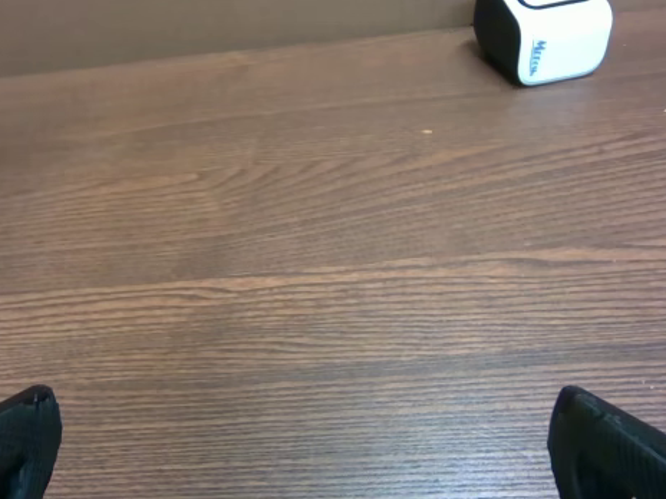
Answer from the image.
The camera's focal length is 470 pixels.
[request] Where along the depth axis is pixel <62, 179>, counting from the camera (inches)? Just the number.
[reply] 15.4
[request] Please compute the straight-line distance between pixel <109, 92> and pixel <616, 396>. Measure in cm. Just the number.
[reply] 54.0
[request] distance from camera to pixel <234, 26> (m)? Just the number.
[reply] 0.573
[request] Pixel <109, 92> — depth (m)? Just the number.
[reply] 0.510
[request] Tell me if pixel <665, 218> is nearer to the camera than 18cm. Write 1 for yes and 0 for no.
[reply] 0
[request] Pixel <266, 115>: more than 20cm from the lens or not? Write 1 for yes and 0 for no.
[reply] 1
